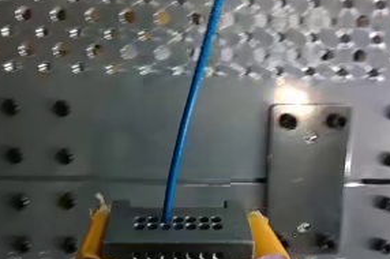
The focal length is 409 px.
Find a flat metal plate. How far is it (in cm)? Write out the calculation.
Pixel: (307, 175)
Edge pixels: (301, 254), (310, 104)
Span in the image = √((310 − 301)² + (254 − 104)²) = 150 px
Real span ≈ 9.9 cm
Depth = focal length × real span ÷ span in the image = 409 × 9.9 ÷ 150 = 27.0 cm
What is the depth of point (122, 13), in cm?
24.1
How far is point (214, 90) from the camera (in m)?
0.25
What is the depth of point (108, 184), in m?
0.26
